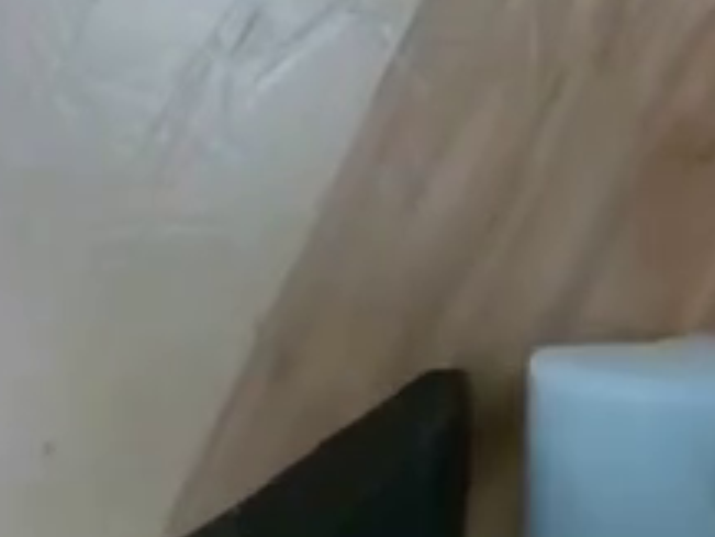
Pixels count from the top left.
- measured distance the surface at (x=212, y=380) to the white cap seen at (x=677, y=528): 5 centimeters
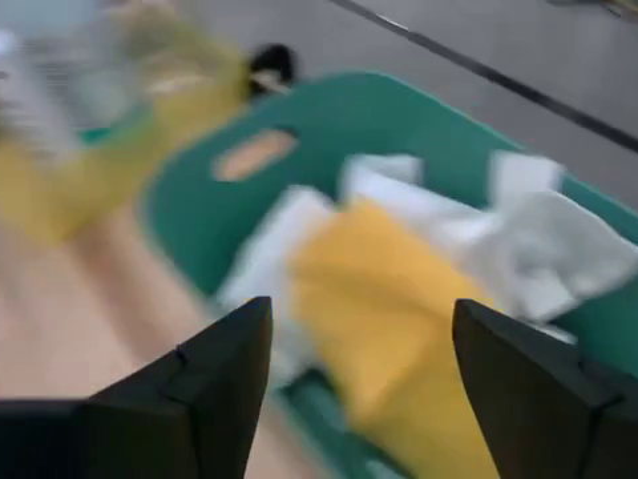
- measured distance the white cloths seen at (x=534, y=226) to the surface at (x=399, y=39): 223 centimeters
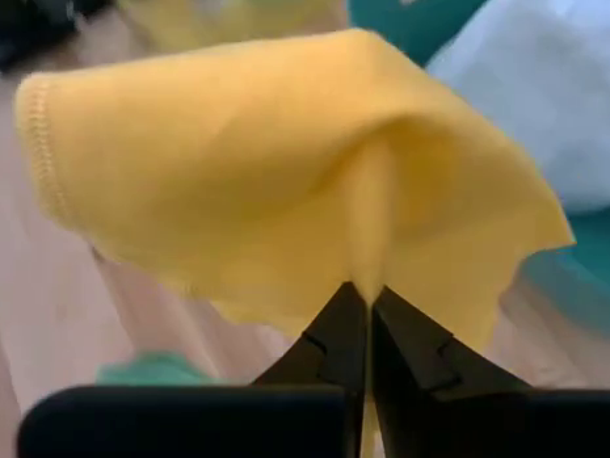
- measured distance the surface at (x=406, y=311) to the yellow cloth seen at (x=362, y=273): 2 centimeters
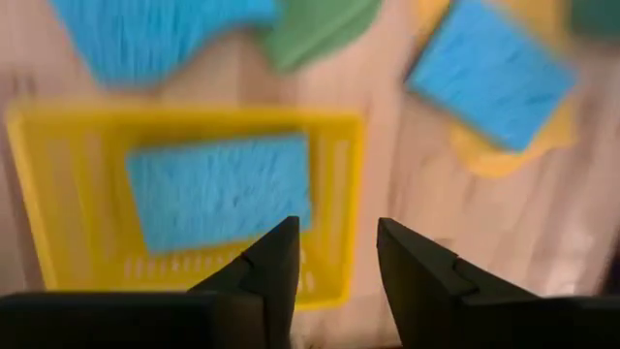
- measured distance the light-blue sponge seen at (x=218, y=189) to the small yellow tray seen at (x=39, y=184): 8 centimeters
